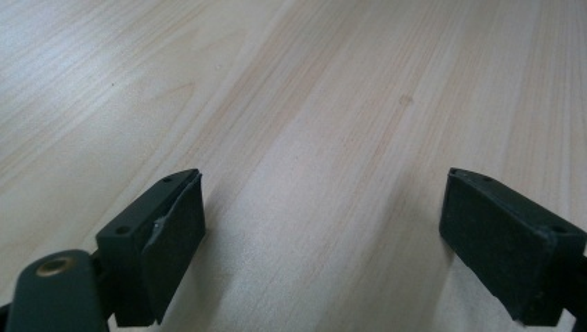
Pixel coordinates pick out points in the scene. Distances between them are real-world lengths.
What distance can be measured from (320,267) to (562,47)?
159mm

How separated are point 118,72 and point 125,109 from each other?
24mm

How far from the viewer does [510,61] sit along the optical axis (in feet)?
0.46

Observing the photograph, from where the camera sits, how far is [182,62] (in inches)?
5.66

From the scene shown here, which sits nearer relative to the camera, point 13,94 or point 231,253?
point 231,253

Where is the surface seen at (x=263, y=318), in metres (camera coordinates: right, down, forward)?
(-0.009, 0.047, 0.092)

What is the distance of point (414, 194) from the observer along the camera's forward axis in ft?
0.36

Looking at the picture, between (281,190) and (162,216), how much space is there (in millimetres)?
49

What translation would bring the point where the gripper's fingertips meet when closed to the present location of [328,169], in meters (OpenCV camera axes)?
(0.004, -0.006, 0.003)

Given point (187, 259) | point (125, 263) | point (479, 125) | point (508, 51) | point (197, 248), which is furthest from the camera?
point (508, 51)

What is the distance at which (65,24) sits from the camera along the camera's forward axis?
0.16 metres

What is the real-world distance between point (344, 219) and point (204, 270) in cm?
5.1

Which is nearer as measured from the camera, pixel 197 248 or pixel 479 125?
pixel 197 248

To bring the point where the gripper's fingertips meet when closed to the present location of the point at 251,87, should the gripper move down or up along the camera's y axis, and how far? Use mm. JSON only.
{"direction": "up", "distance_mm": 43}

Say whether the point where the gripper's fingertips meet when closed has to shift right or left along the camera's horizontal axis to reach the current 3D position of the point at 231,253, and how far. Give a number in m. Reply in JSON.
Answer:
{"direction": "left", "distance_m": 0.031}

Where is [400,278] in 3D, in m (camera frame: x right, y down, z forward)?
(0.035, 0.037, 0.098)

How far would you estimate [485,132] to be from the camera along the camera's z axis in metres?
0.12

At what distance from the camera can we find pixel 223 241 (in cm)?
10.4

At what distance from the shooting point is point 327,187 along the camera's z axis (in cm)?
11.3

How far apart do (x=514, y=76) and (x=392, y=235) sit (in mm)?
98

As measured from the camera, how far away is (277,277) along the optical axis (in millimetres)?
98

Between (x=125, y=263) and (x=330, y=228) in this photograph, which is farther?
(x=330, y=228)

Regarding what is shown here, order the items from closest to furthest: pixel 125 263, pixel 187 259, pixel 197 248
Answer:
1. pixel 125 263
2. pixel 187 259
3. pixel 197 248

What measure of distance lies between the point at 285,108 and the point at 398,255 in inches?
2.88

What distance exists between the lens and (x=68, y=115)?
12.9 centimetres

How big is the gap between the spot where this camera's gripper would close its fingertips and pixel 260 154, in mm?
26

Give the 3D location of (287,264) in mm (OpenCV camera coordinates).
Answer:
(-2, 33, 100)
